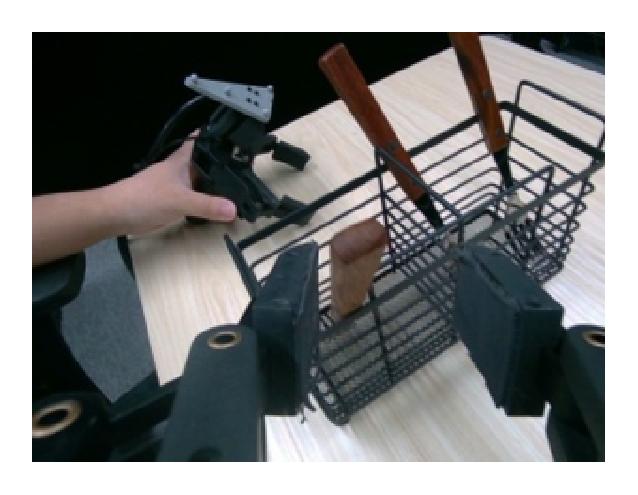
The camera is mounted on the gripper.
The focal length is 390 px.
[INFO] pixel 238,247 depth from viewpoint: 22.3 cm
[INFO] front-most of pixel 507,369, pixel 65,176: pixel 507,369
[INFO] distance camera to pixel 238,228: 43.6 cm
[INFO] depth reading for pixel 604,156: 20.0 cm
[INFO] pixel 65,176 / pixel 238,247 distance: 69.6 cm
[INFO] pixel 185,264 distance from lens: 42.0 cm
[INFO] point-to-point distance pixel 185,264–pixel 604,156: 37.4 cm
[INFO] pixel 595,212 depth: 33.0 cm
